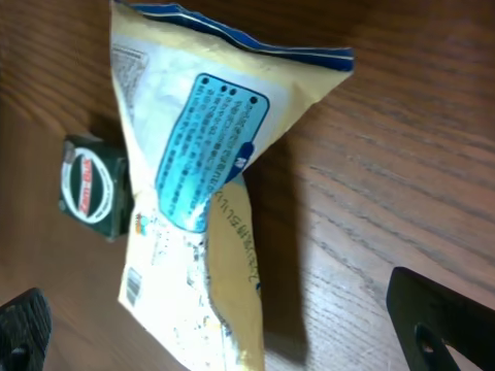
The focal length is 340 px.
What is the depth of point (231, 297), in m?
0.160
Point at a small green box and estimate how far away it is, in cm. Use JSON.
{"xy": [96, 201], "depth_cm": 24.2}
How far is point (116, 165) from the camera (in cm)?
22.8
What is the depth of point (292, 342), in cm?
20.1
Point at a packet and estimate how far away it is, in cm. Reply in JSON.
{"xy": [217, 89], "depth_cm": 12.6}
